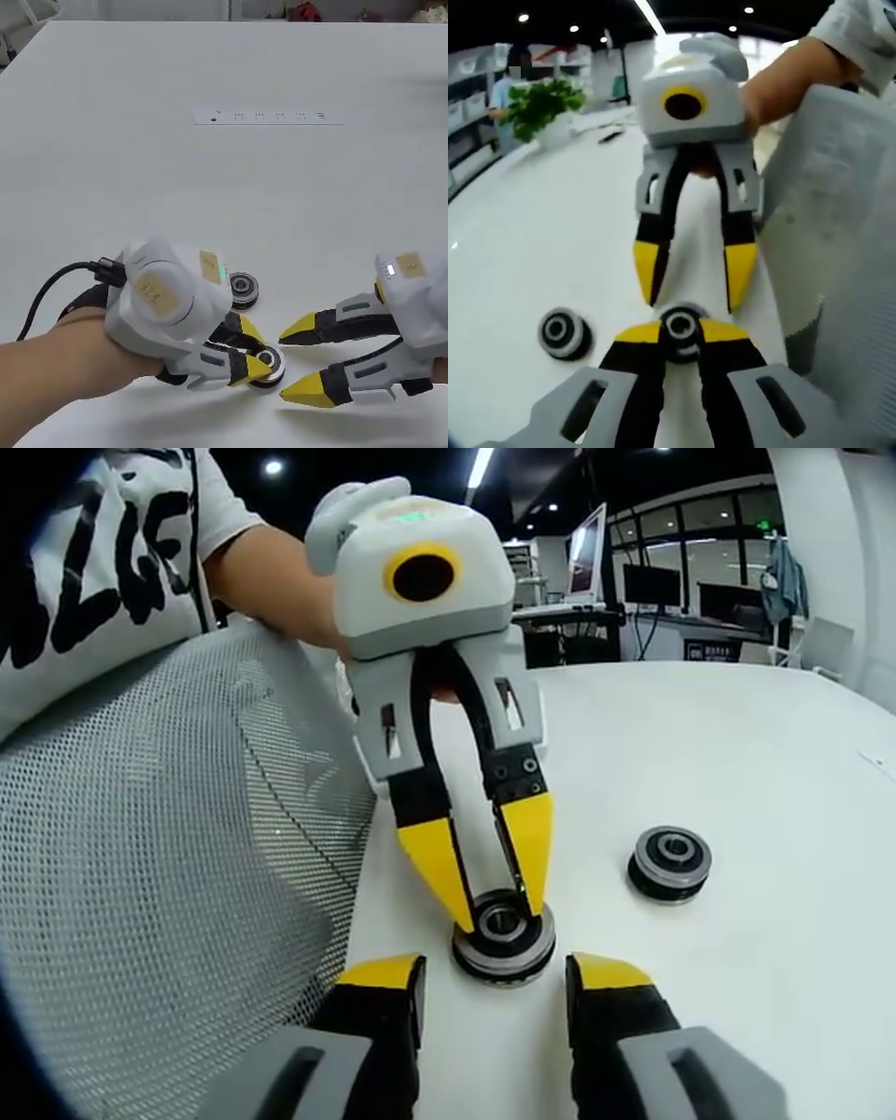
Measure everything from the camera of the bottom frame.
- what is distance between the surface at column 591, row 796 and the metal wheel @ column 502, row 941
- 14.0 centimetres.
- what is distance between the surface at column 436, row 950 and the surface at column 538, row 785
- 8.8 centimetres.
- what is distance between the surface at column 274, row 739 and the surface at column 323, row 1028
- 20.3 centimetres.
- what is distance between the surface at column 601, row 884 and the surface at column 414, row 931
- 9.8 centimetres.
